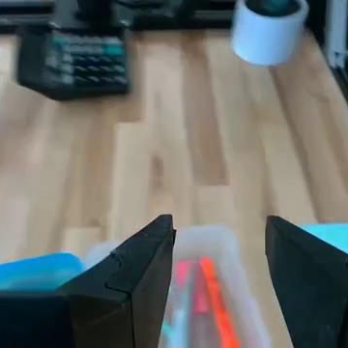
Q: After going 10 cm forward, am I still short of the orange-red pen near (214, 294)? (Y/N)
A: Y
